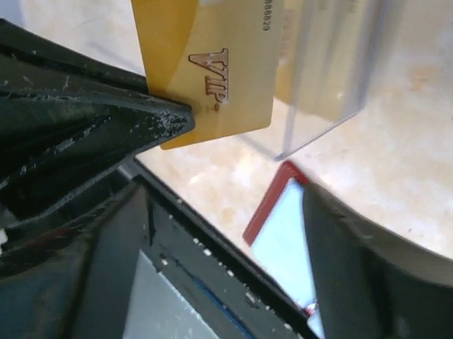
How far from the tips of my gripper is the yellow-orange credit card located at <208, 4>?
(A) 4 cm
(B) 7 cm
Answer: (B)
